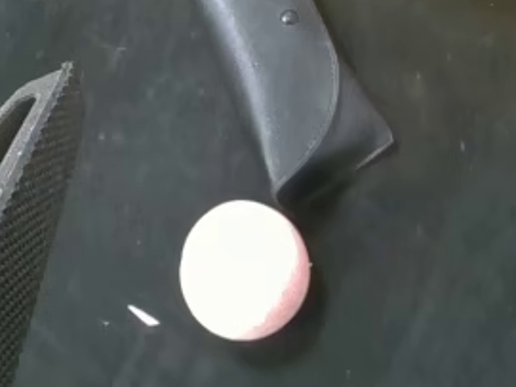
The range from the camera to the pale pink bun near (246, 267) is 12 inches.
